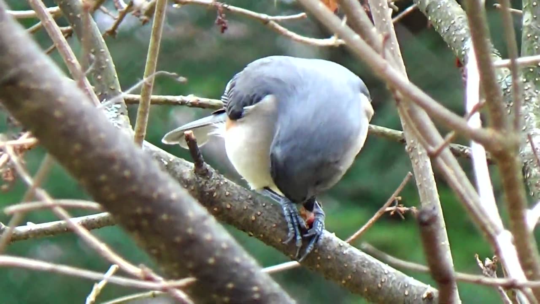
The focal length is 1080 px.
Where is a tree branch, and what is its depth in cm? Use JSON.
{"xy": [275, 232], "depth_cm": 57.5}
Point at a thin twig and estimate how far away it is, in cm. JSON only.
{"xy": [476, 146], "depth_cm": 45.0}
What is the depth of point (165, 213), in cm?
35.9
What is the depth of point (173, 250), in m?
0.361
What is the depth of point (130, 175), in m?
0.355
